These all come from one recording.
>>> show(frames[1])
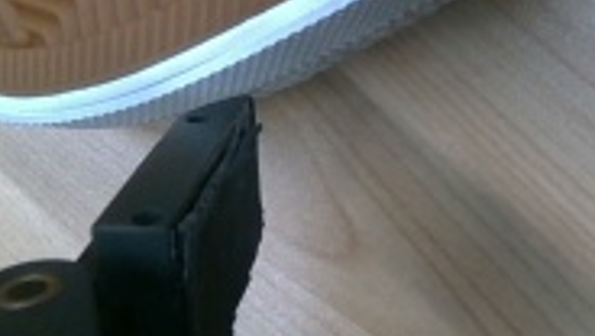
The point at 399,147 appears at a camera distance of 13.8 cm.
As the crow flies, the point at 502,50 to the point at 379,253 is 4.7 cm.
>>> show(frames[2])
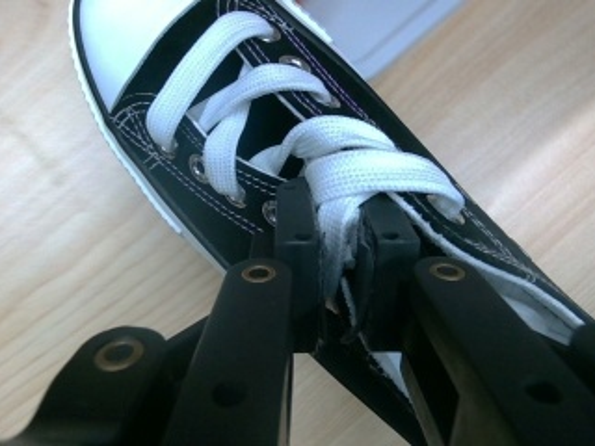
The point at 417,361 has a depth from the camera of 8.0 cm.
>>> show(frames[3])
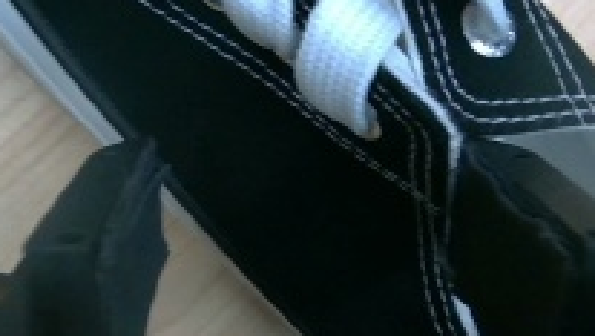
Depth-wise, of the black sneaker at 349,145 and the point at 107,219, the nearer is the point at 107,219.
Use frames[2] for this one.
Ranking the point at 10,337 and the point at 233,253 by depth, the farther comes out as the point at 10,337.
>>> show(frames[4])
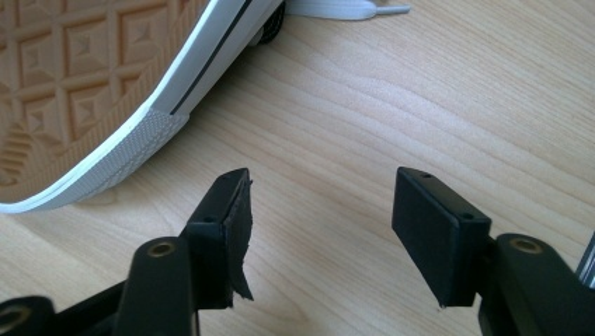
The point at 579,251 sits 15.1 cm from the camera.
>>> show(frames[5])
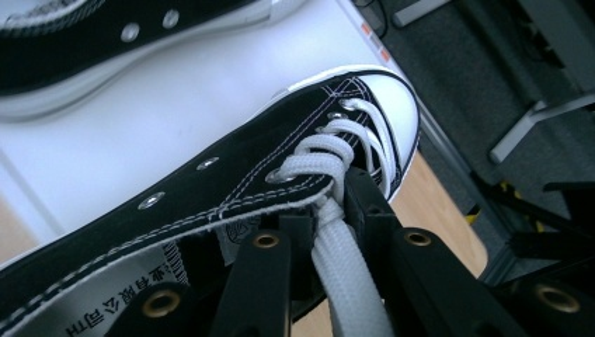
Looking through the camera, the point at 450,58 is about 148.3 cm away.
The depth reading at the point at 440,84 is 142.6 cm.
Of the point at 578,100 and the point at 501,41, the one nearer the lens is the point at 578,100.
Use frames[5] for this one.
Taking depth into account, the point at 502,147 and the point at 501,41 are 61.8 cm apart.
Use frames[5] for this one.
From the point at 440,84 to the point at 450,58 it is 17.9 cm.
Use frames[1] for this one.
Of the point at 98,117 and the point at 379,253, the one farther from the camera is the point at 379,253.
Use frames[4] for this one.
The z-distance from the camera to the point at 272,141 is 16.1 cm.
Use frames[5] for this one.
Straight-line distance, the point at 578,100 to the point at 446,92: 57.2 cm.
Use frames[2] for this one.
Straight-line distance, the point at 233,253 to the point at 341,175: 4.8 cm.
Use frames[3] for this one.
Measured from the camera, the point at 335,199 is 13.6 cm away.
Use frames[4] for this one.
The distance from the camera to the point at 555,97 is 16.0 cm.
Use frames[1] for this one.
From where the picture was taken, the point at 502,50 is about 13.4 cm away.
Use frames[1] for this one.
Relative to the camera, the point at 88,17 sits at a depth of 10.5 cm.
